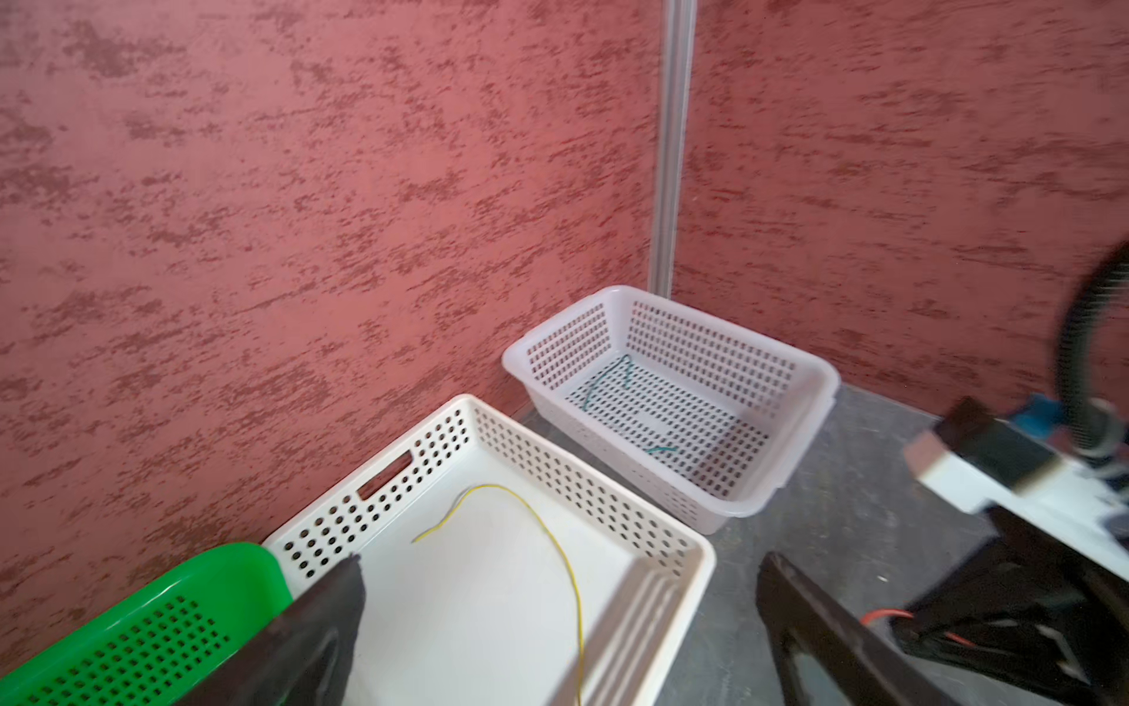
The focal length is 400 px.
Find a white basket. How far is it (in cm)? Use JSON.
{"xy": [715, 390], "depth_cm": 58.1}
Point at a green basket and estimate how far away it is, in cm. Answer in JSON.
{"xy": [147, 650], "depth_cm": 32.7}
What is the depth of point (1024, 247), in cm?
46.4
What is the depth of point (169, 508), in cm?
32.4
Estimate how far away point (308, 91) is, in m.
0.298
